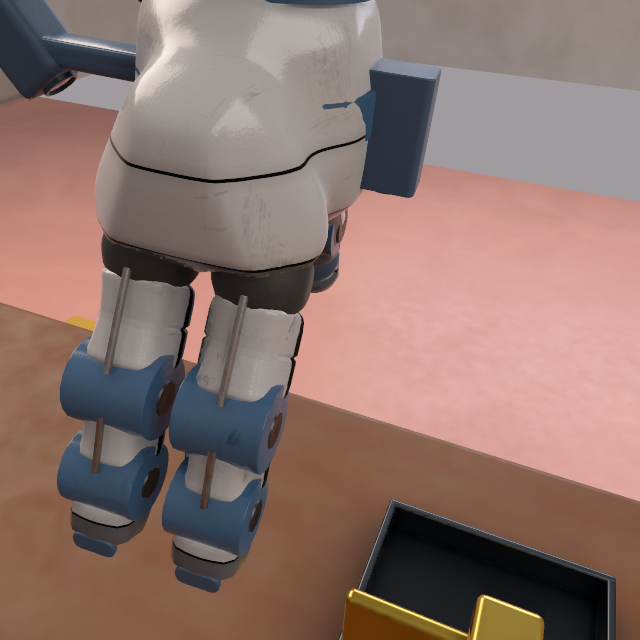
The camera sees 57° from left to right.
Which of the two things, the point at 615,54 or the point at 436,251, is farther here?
the point at 615,54

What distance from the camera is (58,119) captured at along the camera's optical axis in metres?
3.47

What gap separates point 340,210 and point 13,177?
3.06 meters

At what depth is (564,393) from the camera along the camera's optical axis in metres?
1.67

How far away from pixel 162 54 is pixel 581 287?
2.25 m

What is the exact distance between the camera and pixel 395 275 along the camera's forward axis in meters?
2.17

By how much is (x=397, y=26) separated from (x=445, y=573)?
524.1cm

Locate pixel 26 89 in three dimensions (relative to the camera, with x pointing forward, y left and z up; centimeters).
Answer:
(17.4, 8.7, 6.9)

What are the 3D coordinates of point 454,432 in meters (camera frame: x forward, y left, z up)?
(1.537, -0.353, -0.295)

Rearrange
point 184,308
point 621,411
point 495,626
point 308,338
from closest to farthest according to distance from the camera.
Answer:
point 184,308 → point 495,626 → point 621,411 → point 308,338

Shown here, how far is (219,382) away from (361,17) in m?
0.09

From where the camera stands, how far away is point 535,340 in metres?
1.87

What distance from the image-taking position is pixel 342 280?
2.13 m

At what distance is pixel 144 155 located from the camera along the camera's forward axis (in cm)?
11.9

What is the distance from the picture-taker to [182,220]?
124 mm

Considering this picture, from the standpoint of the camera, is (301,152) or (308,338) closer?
(301,152)

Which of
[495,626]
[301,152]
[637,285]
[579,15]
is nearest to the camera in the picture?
[301,152]

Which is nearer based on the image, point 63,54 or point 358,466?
point 63,54

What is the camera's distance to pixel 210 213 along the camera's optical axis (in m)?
0.12

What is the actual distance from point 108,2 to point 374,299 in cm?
363.9

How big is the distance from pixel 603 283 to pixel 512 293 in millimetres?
372

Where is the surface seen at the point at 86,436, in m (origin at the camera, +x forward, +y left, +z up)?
(0.152, 0.061, -0.030)

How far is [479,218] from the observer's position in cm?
257.8
